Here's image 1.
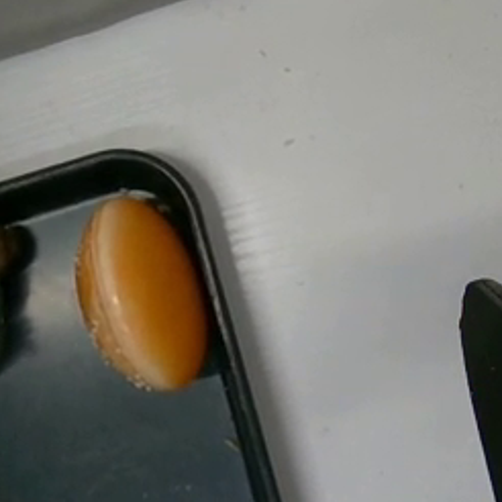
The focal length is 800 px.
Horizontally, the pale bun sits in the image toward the left.
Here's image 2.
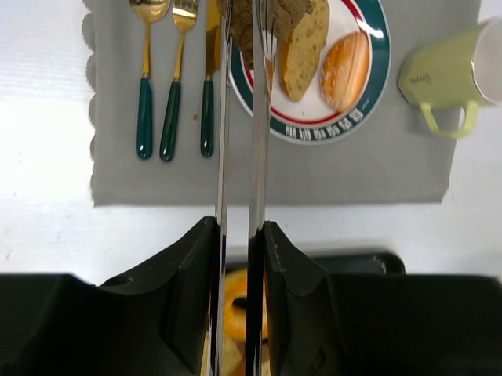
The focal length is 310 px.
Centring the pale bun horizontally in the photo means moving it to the left.
